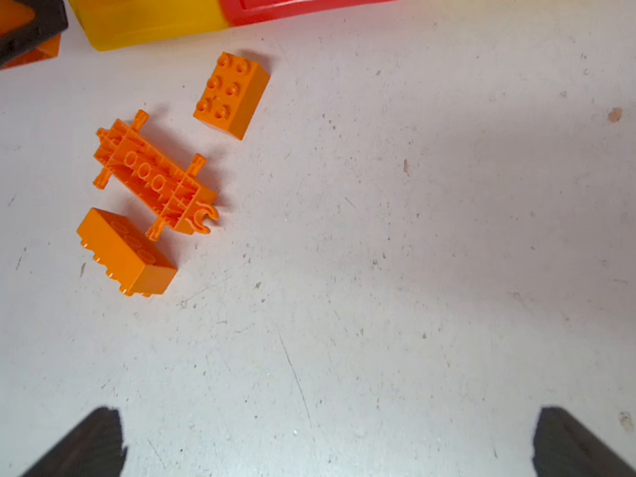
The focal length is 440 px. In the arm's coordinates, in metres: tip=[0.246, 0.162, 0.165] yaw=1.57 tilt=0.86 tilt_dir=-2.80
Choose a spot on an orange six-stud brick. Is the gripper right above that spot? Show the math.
Orange six-stud brick: at (230, 95)
Spot straight below the gripper: (425, 376)
Gap right in the picture ≈ -0.111 m
Gap up in the picture ≈ 0.161 m
Picture right, in the arm's axes = (cos(yaw), sin(yaw)) = (cos(1.57), sin(1.57)) = (0.001, 1.000)
Picture up, in the arm's axes = (-sin(yaw), cos(yaw)) = (-1.000, 0.001)
Move = gap right × picture right + gap up × picture up = -0.111 × (0.001, 1.000) + 0.161 × (-1.000, 0.001) = (-0.161, -0.111) m
Target = tip + move = (0.246, 0.162) + (-0.161, -0.111) = (0.085, 0.051) m
Distance to move = √((-0.161)² + (-0.111)²) = 0.196 m
Lined up (within 0.02 m)? 0.196 ≥ 0.02, so no
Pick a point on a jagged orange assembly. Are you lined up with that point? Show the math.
Jagged orange assembly: at (156, 175)
Spot straight below the gripper: (425, 376)
Gap right in the picture ≈ -0.164 m
Gap up in the picture ≈ 0.115 m
Picture right, in the arm's axes = (cos(yaw), sin(yaw)) = (cos(1.57), sin(1.57)) = (0.001, 1.000)
Picture up, in the arm's axes = (-sin(yaw), cos(yaw)) = (-1.000, 0.001)
Move = gap right × picture right + gap up × picture up = -0.164 × (0.001, 1.000) + 0.115 × (-1.000, 0.001) = (-0.115, -0.164) m
Target = tip + move = (0.246, 0.162) + (-0.115, -0.164) = (0.131, -0.002) m
Distance to move = √((-0.115)² + (-0.164)²) = 0.200 m
Lined up (within 0.02 m)? 0.200 ≥ 0.02, so no
